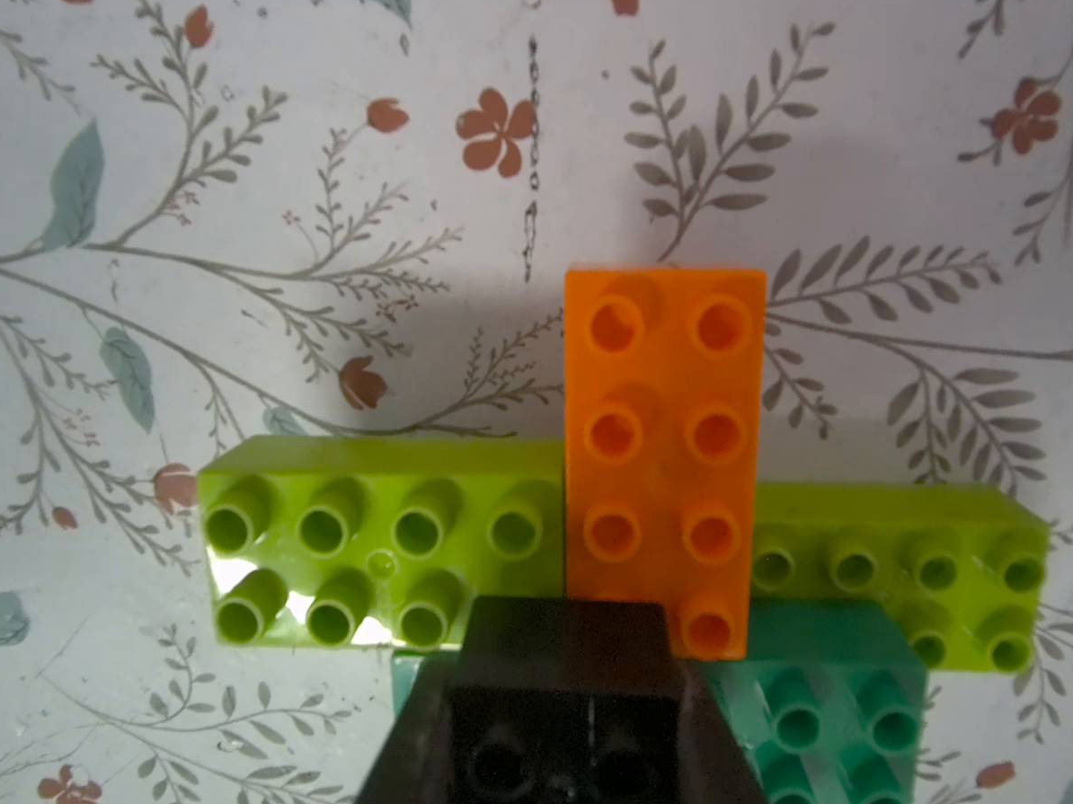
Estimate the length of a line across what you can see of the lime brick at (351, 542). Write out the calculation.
True size: about 6.3 cm
Edges: (206, 541), (563, 545)
Size in pixels = sqrt((563 - 206)^2 + (545 - 541)^2) = 357 px
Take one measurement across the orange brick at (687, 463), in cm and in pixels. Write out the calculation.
True size: about 3.1 cm
Edges: (565, 460), (755, 465)
Size in pixels = sqrt((755 - 565)^2 + (465 - 460)^2) = 190 px
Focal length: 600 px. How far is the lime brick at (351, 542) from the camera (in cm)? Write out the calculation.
Depth = focal length * true size / size in pixels = 600 * 6.3 / 357 = 10.6 cm
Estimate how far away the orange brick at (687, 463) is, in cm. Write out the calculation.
Depth = focal length * true size / size in pixels = 600 * 3.1 / 190 = 9.8 cm
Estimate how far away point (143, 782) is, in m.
0.166
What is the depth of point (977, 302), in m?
0.131
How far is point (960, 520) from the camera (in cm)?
11.6
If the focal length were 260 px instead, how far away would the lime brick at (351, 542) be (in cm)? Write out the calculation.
Depth = focal length * true size / size in pixels = 260 * 6.3 / 357 = 4.6 cm
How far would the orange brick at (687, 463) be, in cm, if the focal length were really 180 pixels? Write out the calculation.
Depth = focal length * true size / size in pixels = 180 * 3.1 / 190 = 2.9 cm
